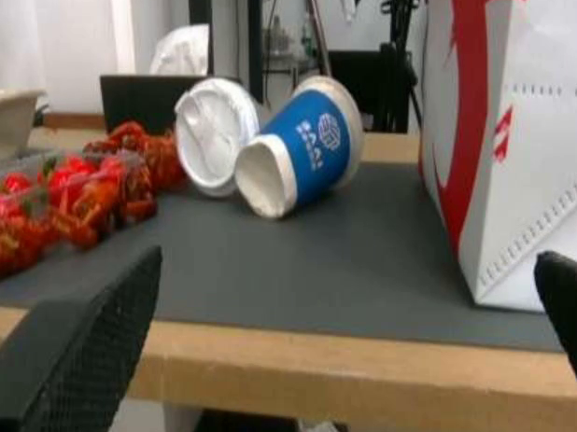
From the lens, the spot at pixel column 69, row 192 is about 37.4 centimeters away.
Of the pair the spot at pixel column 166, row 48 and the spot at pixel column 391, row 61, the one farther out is the spot at pixel column 391, row 61.
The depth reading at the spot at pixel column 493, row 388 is 19.8 centimeters.
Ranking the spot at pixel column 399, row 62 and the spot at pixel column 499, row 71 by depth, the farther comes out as the spot at pixel column 399, row 62.
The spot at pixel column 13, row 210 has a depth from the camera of 32.9 centimeters.
